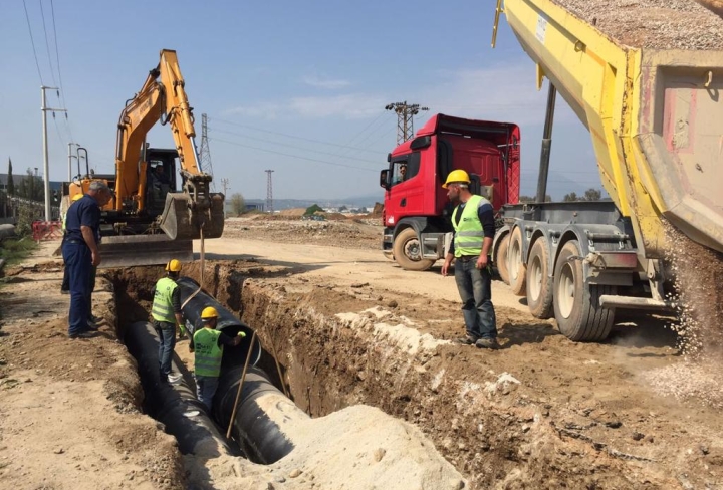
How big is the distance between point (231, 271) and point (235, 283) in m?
0.66

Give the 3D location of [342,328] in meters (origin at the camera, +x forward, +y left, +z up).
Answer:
(7.33, 0.25, -1.14)

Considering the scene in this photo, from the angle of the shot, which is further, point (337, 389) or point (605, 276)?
point (337, 389)

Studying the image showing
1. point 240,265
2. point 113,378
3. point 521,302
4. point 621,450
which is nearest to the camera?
point 621,450

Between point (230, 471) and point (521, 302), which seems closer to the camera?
point (230, 471)

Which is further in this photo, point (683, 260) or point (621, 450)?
point (683, 260)

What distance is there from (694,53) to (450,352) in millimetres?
3382

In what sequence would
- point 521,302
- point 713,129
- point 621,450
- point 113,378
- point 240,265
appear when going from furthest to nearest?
point 240,265 → point 521,302 → point 113,378 → point 713,129 → point 621,450

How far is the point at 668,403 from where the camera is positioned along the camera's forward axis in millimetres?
4023

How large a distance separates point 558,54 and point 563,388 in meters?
4.12

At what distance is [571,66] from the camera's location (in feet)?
20.0

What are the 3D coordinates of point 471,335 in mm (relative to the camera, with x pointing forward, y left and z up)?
(5594, -1139, -941)

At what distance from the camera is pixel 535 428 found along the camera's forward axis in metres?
4.08

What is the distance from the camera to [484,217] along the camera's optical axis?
529 cm

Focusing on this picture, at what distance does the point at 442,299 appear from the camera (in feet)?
28.1

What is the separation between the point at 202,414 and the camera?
6.29 m

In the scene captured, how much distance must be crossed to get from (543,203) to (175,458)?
247 inches

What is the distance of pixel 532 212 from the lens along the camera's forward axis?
338 inches

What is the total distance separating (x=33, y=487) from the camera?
3.44 meters

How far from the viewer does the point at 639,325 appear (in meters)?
6.08

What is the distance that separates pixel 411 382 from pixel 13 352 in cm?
442

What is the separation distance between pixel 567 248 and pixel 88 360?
5.33 m

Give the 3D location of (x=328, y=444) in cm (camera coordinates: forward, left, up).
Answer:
(532, 32, -196)
